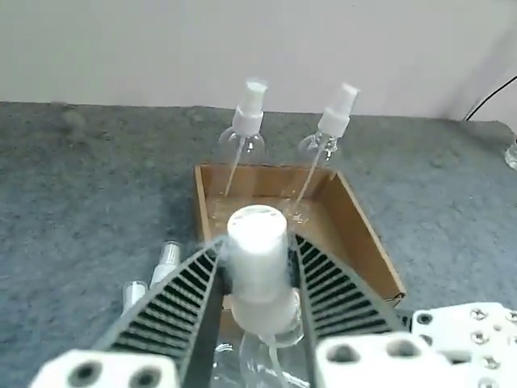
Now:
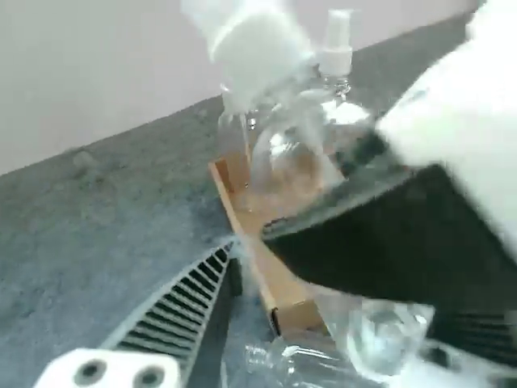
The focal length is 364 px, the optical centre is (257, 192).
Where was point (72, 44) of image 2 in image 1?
out of view
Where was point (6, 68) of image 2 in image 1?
out of view
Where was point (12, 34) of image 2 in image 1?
out of view
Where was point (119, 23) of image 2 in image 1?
out of view
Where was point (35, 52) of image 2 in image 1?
out of view
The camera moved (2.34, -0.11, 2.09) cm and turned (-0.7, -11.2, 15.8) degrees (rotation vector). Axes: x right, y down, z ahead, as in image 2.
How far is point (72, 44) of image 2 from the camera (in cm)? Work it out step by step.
Match in image 1: out of view, so can't triangulate
Estimated depth: about 44.6 cm
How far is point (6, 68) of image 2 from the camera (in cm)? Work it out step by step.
Match in image 1: out of view, so can't triangulate
Estimated depth: about 43.8 cm
